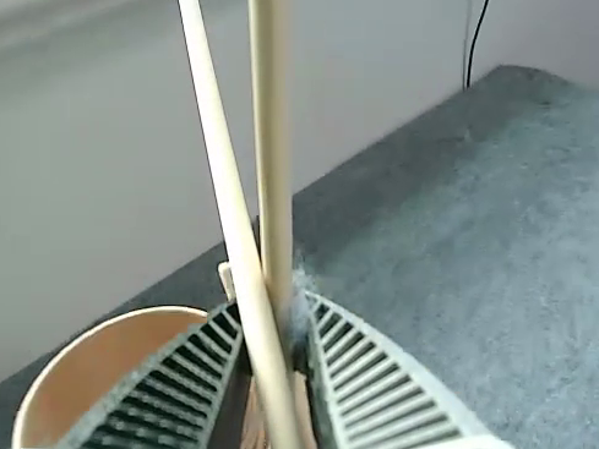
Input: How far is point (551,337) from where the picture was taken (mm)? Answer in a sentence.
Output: Measured from the camera, point (551,337) is 374 millimeters away.
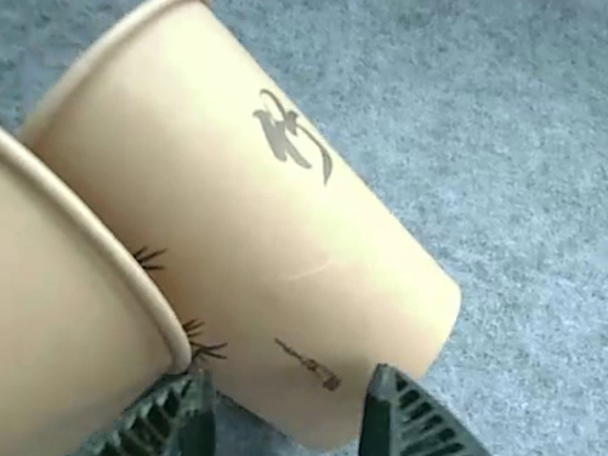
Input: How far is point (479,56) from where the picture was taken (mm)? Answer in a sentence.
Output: Measured from the camera, point (479,56) is 262 millimeters away.
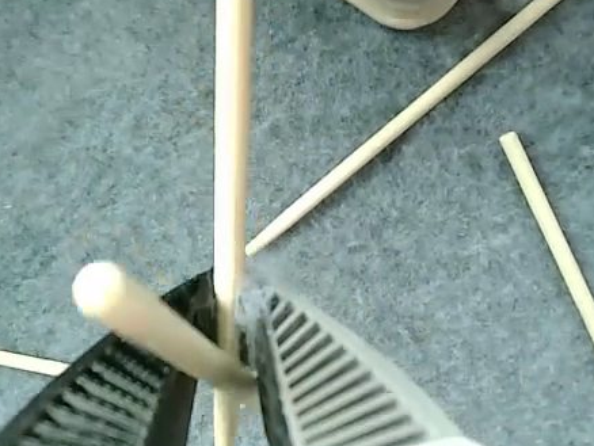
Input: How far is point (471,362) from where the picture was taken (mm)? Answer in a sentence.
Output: Measured from the camera, point (471,362) is 230 millimeters away.
